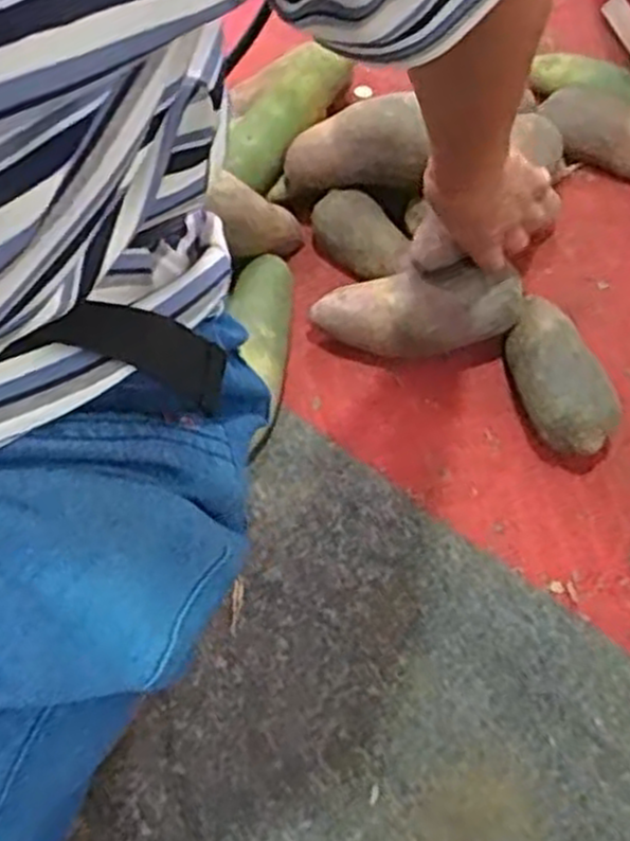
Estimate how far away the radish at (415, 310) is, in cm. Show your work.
Edge pixels: (310, 322), (523, 293)
Real span ≈ 18.0 cm
Span in the image = √((523 - 310)² + (322 - 293)²) = 215 px
Focal length ≈ 820 px
Distance from the camera = focal length · real span / span in the image = 820 · 18.0 / 215 = 68.7 cm
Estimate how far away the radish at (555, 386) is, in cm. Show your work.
Edge pixels: (524, 299), (600, 453)
Real span ≈ 14.2 cm
Span in the image = √((600 - 524)² + (453 - 299)²) = 172 px
Distance from the camera = focal length · real span / span in the image = 820 · 14.2 / 172 = 67.7 cm
